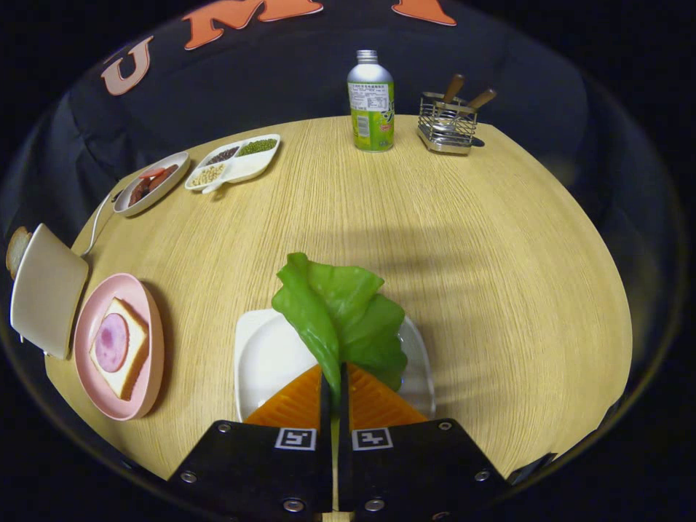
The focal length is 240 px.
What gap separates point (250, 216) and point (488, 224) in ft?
0.863

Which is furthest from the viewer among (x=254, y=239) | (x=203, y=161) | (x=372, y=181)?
(x=203, y=161)

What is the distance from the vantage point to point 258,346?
0.161 meters

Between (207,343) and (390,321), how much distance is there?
0.513 ft

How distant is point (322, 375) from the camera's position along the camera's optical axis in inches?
4.64

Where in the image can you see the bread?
[134,356]

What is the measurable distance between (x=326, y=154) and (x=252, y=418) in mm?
358

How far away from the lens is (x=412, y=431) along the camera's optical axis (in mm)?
61

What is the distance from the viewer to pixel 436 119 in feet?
0.909

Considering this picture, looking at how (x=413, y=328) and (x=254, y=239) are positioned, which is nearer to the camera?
(x=413, y=328)

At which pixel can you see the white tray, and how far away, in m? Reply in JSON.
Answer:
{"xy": [261, 355], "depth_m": 0.157}

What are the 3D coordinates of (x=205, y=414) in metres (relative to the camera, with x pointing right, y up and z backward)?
(-0.116, -0.144, -0.130)

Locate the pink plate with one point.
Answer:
(86, 341)

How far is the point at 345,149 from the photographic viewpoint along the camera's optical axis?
326mm

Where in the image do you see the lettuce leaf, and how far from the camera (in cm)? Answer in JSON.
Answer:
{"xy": [341, 319], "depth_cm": 13.9}

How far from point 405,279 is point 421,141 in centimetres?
28.4

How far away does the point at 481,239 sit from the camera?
0.205 metres

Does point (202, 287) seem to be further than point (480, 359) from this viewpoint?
Yes

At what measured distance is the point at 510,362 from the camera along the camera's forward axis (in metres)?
0.136

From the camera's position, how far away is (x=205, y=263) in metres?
0.225

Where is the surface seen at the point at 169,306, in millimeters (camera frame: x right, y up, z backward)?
(-187, -52, -196)
